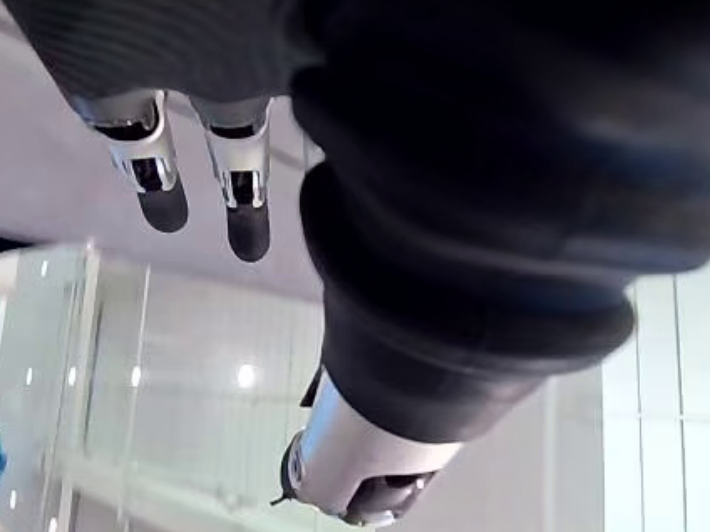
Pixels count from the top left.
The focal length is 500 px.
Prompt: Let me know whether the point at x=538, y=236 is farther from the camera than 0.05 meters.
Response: yes

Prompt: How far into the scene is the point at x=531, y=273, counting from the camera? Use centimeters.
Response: ~8.7 centimeters

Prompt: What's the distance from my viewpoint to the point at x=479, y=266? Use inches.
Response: ~3.4 inches

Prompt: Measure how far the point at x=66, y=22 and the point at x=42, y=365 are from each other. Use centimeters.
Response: ~46.3 centimeters

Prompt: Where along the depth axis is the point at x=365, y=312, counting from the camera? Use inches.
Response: ~3.9 inches

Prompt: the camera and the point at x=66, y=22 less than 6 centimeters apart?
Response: no

